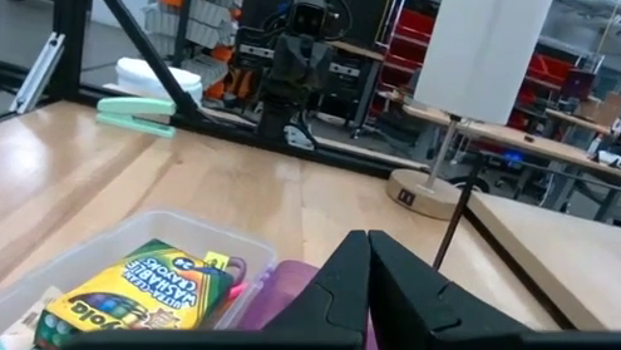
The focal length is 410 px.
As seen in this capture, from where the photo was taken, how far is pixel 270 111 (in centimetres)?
73.9

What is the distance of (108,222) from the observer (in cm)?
41.2

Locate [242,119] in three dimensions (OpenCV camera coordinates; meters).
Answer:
(-0.134, -0.110, 0.816)

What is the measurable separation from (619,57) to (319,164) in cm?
523.1

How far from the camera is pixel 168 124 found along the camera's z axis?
71.7 cm

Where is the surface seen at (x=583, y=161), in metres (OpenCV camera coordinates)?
(1.744, -0.088, 2.504)

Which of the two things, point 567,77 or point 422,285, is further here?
point 567,77

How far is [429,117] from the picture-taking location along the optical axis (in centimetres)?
246.5

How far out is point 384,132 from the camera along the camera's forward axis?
353.0 centimetres

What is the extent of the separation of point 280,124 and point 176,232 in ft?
1.281

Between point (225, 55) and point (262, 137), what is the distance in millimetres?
2474

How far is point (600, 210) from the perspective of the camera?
9.893ft

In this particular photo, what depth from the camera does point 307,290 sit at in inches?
2.79

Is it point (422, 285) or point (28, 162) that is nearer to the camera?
point (422, 285)

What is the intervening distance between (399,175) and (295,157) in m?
0.194

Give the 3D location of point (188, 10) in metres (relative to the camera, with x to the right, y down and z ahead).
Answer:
(-0.745, -1.009, 2.513)

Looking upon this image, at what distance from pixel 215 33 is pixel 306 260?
8.022ft

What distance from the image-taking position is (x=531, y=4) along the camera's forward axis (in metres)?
0.550

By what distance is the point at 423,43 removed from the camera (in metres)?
4.188

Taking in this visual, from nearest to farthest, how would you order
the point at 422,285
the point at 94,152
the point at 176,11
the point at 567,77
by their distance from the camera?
the point at 422,285
the point at 94,152
the point at 176,11
the point at 567,77

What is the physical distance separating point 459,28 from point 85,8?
589mm

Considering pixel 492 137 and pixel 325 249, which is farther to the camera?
pixel 492 137

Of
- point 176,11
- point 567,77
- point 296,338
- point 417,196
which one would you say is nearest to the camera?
point 296,338
